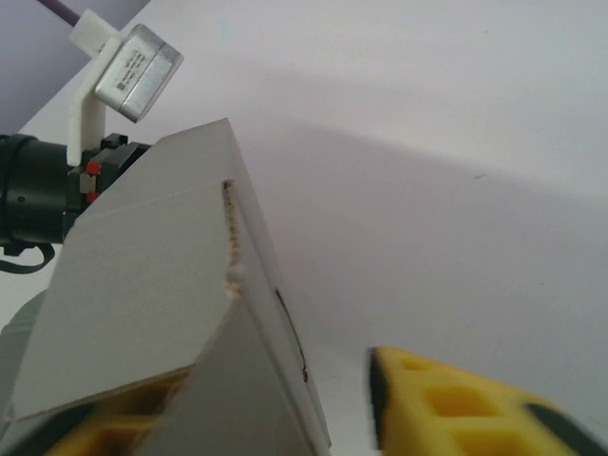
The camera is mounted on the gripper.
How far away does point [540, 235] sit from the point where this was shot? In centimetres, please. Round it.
23
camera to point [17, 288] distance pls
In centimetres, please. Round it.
39
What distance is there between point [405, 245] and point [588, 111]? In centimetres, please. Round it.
16
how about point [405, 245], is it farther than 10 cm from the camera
Yes
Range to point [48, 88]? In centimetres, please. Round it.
61
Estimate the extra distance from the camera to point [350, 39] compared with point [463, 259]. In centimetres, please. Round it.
16
